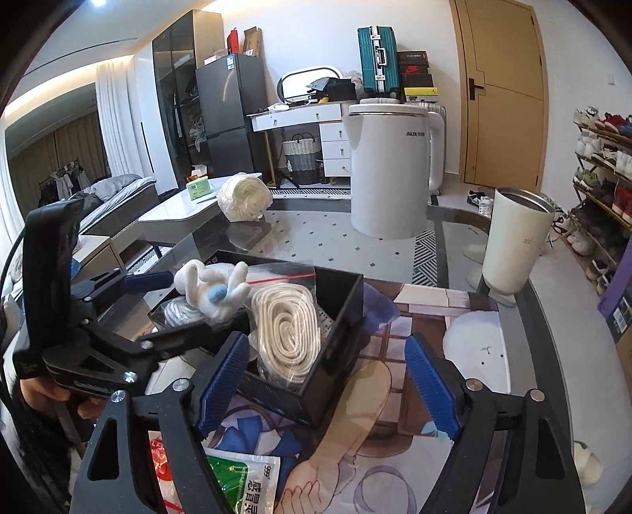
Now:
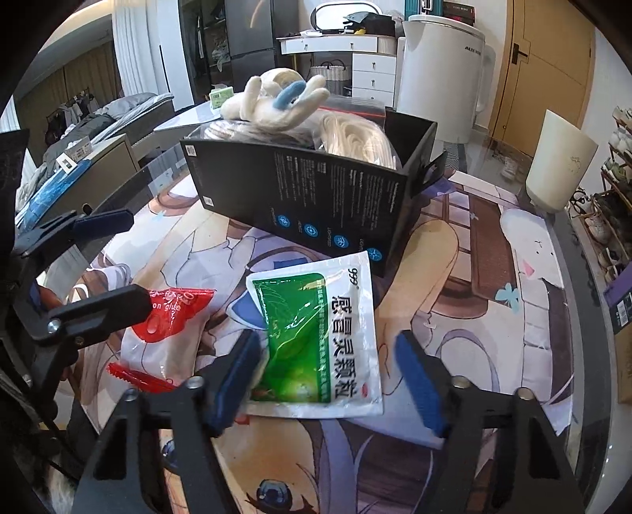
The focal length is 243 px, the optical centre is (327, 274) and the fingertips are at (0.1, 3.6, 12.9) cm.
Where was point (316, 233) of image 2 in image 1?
[261, 403]
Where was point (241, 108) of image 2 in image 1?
[187, 296]
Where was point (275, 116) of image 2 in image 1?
[212, 312]
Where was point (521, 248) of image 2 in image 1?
[463, 365]
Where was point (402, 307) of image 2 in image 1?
[333, 453]
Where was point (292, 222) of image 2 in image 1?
[243, 393]
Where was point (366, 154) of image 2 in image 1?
[291, 335]
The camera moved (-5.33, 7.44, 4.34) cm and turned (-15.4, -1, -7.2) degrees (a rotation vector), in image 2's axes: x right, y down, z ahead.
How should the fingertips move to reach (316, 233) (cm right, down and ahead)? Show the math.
Match in image 1: (261, 403)
Lens distortion: too large to triangulate
Estimated depth: about 15.4 cm
Right of the camera = (x - centre x) * depth / focal length = (316 - 327) * 15.4 / 243 = -0.7 cm
Down from the camera = (y - centre y) * depth / focal length = (233 - 274) * 15.4 / 243 = -2.6 cm
Offset = (right, down, depth) - fingertips = (-0.7, -2.6, 15.4) - (0.1, 3.6, 12.9) = (-0.8, -6.2, 2.5) cm
Between the fingers? no
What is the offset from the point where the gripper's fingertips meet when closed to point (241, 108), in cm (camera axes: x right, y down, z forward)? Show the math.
Match in image 1: (187, 296)
Lens distortion: too large to triangulate
Estimated depth: about 13.9 cm
Right of the camera: about -6.3 cm
Down from the camera: about -12.2 cm
Offset = (right, down, depth) - fingertips = (-6.3, -12.2, 13.9) - (0.1, 3.6, 12.9) = (-6.4, -15.8, 1.0) cm
Between the fingers? no
